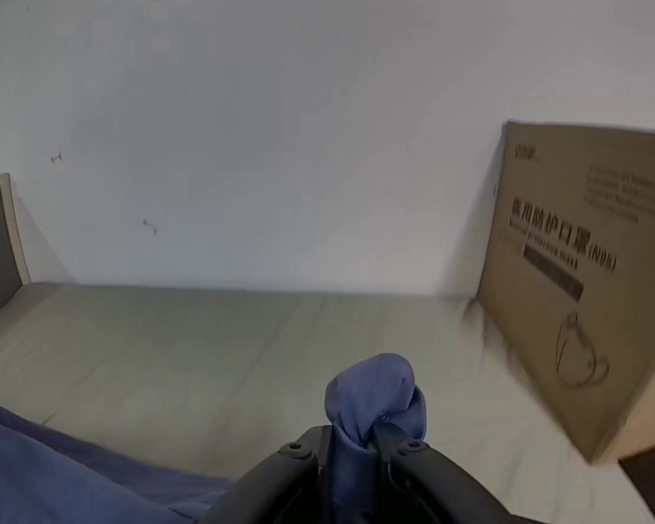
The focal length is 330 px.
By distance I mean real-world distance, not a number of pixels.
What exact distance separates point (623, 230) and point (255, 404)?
0.627 metres

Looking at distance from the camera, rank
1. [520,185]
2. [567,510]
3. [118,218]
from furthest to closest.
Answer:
[118,218] > [520,185] > [567,510]

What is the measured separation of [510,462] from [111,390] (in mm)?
664

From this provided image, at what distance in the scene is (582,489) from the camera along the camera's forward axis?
30.2 centimetres

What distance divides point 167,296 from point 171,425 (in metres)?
0.466

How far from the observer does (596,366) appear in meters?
0.386

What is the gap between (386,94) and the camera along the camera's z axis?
0.716 meters

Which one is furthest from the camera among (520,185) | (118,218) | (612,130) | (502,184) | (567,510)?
(118,218)

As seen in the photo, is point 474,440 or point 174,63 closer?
point 474,440

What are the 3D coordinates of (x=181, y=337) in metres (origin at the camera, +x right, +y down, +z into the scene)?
(-0.313, 0.155, 0.659)

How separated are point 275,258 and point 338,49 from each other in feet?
1.777

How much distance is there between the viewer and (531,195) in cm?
62.4

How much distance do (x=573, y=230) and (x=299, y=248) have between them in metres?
0.632

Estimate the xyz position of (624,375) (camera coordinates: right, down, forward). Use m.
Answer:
(0.414, 0.153, 0.323)

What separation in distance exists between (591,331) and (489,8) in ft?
2.530

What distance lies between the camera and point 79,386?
48.3 centimetres

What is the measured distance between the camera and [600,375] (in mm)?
373

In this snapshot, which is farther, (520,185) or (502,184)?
(502,184)

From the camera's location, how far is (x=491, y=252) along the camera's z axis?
2.667 ft

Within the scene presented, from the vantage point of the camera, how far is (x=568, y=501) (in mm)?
291

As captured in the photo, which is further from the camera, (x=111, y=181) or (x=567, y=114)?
(x=111, y=181)

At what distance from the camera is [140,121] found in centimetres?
74.2

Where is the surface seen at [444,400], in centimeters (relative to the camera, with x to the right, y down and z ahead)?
(19.6, 23.4, 50.6)
